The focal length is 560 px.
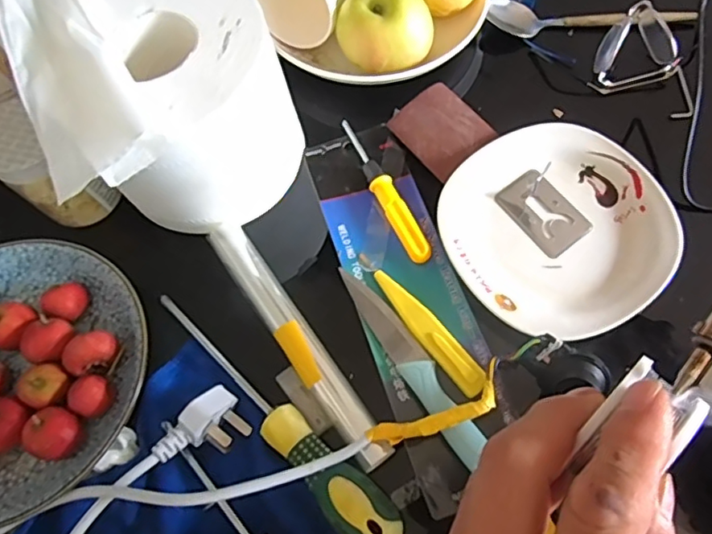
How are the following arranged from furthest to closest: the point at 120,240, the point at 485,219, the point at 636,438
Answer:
the point at 120,240 > the point at 485,219 > the point at 636,438

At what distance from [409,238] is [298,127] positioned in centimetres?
13.2

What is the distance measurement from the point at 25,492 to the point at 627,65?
557 millimetres

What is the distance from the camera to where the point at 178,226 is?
1.429 ft

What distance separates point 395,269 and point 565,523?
0.265m

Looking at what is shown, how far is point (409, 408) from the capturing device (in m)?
0.371

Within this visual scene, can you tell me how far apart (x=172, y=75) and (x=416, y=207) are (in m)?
0.189

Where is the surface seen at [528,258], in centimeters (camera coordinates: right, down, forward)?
(12.7, -0.6, 39.9)

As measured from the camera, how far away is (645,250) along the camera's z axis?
383mm

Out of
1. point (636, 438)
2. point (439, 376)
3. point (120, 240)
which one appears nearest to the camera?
point (636, 438)

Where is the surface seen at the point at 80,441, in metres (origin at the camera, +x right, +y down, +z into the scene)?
(-0.172, 0.109, 0.383)

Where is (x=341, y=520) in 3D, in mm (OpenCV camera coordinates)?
(-7, 145, 331)

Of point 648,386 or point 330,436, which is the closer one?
point 648,386

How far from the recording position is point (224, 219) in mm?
427

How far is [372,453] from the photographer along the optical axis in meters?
0.354

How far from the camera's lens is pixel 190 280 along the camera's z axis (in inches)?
19.20

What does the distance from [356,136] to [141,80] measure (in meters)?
0.164

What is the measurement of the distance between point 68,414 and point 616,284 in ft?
1.201

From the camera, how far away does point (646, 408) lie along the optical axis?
0.562ft

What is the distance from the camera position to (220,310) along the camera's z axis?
489 millimetres

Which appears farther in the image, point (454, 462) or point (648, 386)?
point (454, 462)

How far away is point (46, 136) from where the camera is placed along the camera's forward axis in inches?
13.41

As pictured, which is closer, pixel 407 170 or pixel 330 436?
pixel 330 436
